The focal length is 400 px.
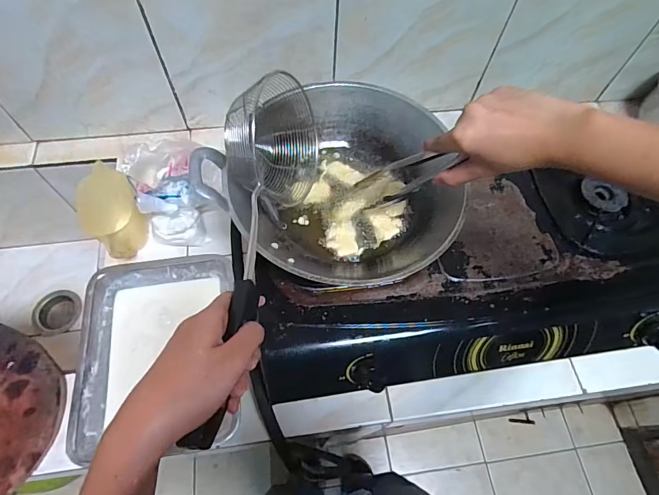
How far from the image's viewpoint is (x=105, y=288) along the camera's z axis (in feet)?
2.054

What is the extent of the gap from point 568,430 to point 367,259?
1.169 metres

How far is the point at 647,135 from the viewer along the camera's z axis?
0.862 ft

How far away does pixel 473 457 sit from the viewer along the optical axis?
1.241 meters

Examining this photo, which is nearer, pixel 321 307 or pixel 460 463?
pixel 321 307

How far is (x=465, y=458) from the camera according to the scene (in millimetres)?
1243

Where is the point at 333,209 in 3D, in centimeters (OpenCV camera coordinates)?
(0.5, -5.3, 54.7)

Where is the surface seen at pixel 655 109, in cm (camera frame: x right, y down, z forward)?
(64.2, -27.1, 78.4)

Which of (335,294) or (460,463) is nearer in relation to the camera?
(335,294)

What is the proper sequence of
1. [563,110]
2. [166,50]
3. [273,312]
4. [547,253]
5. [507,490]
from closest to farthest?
1. [563,110]
2. [273,312]
3. [547,253]
4. [166,50]
5. [507,490]

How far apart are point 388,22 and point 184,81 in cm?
36.3

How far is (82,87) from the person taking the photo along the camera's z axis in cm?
68.9

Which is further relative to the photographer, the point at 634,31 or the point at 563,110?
the point at 634,31

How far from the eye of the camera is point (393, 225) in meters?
0.539

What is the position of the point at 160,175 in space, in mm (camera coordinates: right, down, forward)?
(-317, -135, 749)

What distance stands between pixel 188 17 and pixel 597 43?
2.391 ft

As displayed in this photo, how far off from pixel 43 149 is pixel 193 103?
311mm

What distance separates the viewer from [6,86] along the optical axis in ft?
2.207

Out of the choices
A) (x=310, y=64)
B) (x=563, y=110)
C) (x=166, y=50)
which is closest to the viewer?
(x=563, y=110)

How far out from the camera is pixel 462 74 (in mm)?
763

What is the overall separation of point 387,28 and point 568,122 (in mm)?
464

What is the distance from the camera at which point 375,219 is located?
21.32 inches

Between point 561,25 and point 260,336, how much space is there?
2.534 ft
